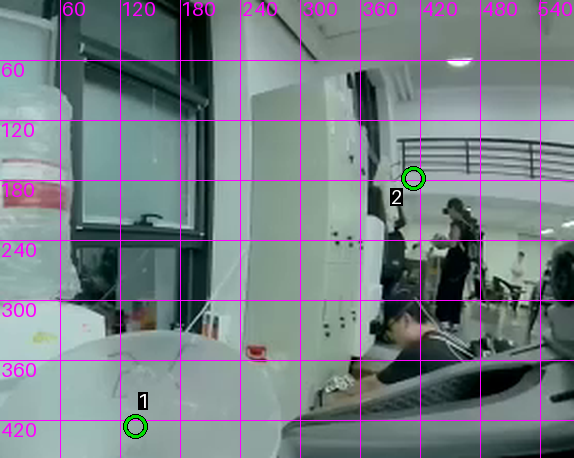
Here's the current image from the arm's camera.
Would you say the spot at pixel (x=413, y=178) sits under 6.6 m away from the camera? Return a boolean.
True
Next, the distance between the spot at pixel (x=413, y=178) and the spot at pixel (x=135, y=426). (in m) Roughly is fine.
roughly 4.6 m
